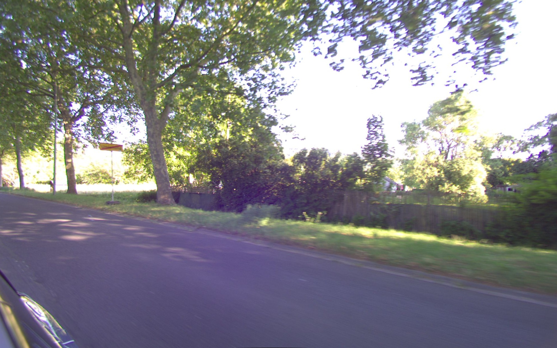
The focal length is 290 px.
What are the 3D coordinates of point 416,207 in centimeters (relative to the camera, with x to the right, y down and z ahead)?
(615, 145, 1249)

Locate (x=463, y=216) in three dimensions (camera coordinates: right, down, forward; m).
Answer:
(7.38, 1.64, 11.28)

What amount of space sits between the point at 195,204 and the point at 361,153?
14223mm

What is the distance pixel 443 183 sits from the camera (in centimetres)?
3485

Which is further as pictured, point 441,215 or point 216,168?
point 216,168

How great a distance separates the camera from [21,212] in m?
12.0

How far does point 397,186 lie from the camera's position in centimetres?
1526

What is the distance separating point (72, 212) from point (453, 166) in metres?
38.3

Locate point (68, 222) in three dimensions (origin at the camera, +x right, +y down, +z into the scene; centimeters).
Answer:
(-668, 157, 941)

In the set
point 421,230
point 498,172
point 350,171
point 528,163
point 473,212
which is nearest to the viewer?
point 473,212

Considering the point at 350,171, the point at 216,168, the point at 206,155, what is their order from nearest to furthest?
the point at 350,171
the point at 206,155
the point at 216,168

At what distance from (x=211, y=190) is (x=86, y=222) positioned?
1127cm

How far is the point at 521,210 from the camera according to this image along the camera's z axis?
9298 mm

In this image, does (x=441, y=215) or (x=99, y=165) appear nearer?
(x=441, y=215)

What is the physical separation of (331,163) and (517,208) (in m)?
7.63

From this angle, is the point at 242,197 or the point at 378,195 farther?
the point at 242,197

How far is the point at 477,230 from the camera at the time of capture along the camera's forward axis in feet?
34.7

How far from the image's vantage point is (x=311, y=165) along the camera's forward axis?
15749 mm

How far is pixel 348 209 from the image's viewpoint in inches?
570

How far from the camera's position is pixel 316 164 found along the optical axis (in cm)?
1560

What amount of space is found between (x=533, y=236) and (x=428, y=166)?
28.5 meters

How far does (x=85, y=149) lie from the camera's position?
29.8m

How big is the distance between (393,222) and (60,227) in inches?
493
